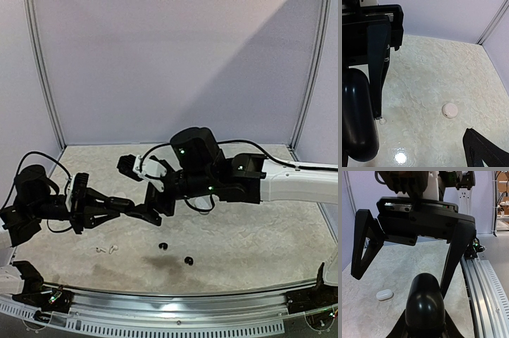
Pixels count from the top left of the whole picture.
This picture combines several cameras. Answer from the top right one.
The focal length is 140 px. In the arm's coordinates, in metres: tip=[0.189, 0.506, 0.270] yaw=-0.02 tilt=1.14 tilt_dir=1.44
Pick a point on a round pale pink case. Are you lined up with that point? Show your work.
Round pale pink case: pixel (450, 110)
Where the gripper would land if it went straight down: (381, 157)
Offset right in the picture: about 0.193 m
Offset up in the picture: about 0.132 m
Picture right, in the arm's axes = (cos(yaw), sin(yaw)) = (cos(-0.02), sin(-0.02)) = (1.000, -0.020)
Picture up, in the arm's axes = (-sin(yaw), cos(yaw)) = (0.020, 1.000)
Move = offset right * picture right + offset up * picture up = 0.193 * (1.000, -0.020) + 0.132 * (0.020, 1.000) = (0.196, 0.128) m
New position = tip + move = (0.189, 0.506) + (0.196, 0.128) = (0.385, 0.634) m
Distance to move = sqrt(0.196^2 + 0.128^2) = 0.234 m
Lined up (within 0.02 m)? 0.234 >= 0.02, so no
